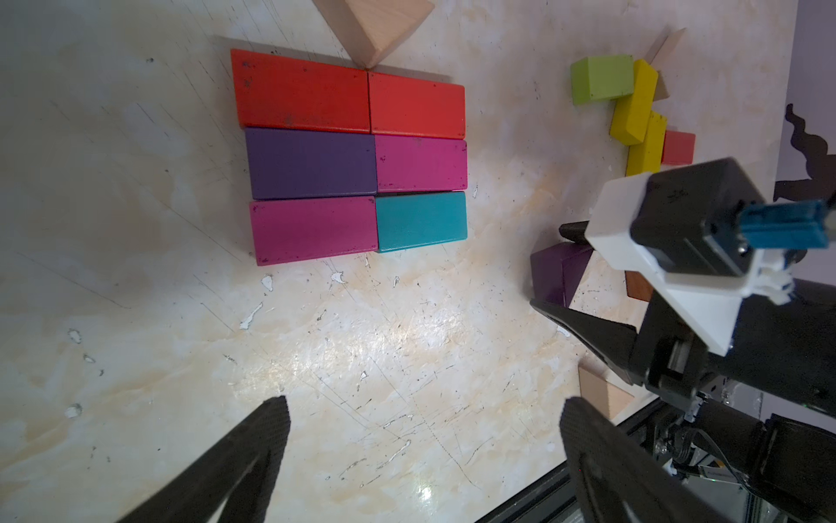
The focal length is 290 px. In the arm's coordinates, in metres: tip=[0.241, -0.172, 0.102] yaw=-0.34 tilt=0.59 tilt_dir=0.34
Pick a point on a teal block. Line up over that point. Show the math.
Teal block: pixel (419, 220)
Going straight down, the gripper lands at: (351, 324)
Error right in the image: about 0.038 m
Error up in the image: about 0.059 m
Image right, in the arm's axes = (cos(yaw), sin(yaw)) = (cos(-0.34), sin(-0.34)) = (0.943, -0.333)
Image up, in the arm's axes = (-sin(yaw), cos(yaw)) = (0.333, 0.943)
Move = error right * image right + error up * image up = 0.038 * (0.943, -0.333) + 0.059 * (0.333, 0.943) = (0.055, 0.043) m
Target = tip + move = (0.241, -0.172) + (0.055, 0.043) = (0.296, -0.129) m
Distance to move = sqrt(0.055^2 + 0.043^2) = 0.070 m
Lined up to begin with (within 0.02 m)? 0.070 >= 0.02, so no
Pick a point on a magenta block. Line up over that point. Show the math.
Magenta block: pixel (318, 227)
Going straight down, the gripper lands at: (351, 324)
Error right in the image: about -0.020 m
Error up in the image: about 0.056 m
Image right, in the arm's axes = (cos(yaw), sin(yaw)) = (cos(-0.34), sin(-0.34)) = (0.943, -0.333)
Image up, in the arm's axes = (-sin(yaw), cos(yaw)) = (0.333, 0.943)
Move = error right * image right + error up * image up = -0.020 * (0.943, -0.333) + 0.056 * (0.333, 0.943) = (0.000, 0.059) m
Target = tip + move = (0.241, -0.172) + (0.000, 0.059) = (0.241, -0.113) m
Distance to move = sqrt(0.000^2 + 0.059^2) = 0.059 m
Lined up to begin with (within 0.02 m)? 0.059 >= 0.02, so no
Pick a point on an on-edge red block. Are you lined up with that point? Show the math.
On-edge red block: pixel (291, 93)
Going straight down, the gripper lands at: (351, 324)
Error right in the image: about -0.029 m
Error up in the image: about 0.114 m
Image right, in the arm's axes = (cos(yaw), sin(yaw)) = (cos(-0.34), sin(-0.34)) = (0.943, -0.333)
Image up, in the arm's axes = (-sin(yaw), cos(yaw)) = (0.333, 0.943)
Move = error right * image right + error up * image up = -0.029 * (0.943, -0.333) + 0.114 * (0.333, 0.943) = (0.011, 0.117) m
Target = tip + move = (0.241, -0.172) + (0.011, 0.117) = (0.252, -0.055) m
Distance to move = sqrt(0.011^2 + 0.117^2) = 0.118 m
Lined up (within 0.02 m)? 0.118 >= 0.02, so no
